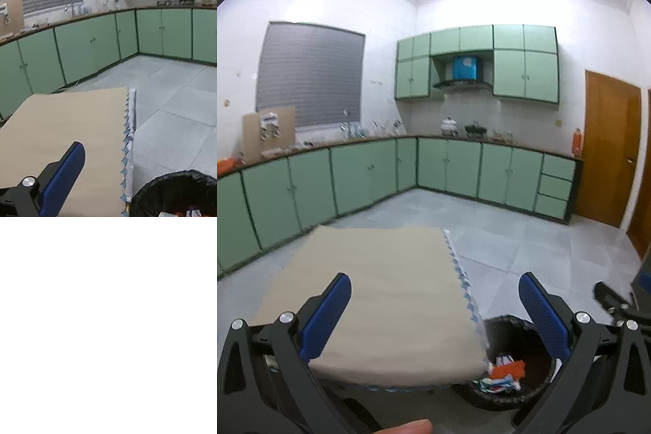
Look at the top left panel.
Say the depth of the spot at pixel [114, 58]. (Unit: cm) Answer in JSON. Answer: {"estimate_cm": 257.7}
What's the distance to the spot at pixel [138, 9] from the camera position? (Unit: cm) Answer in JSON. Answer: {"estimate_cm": 247.9}
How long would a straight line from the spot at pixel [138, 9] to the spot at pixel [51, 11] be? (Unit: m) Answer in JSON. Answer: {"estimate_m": 1.304}
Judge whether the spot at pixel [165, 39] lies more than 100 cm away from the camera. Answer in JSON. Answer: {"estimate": true}
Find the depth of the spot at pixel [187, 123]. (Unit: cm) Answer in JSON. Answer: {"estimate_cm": 127.3}
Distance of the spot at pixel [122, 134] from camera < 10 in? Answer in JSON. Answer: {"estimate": false}
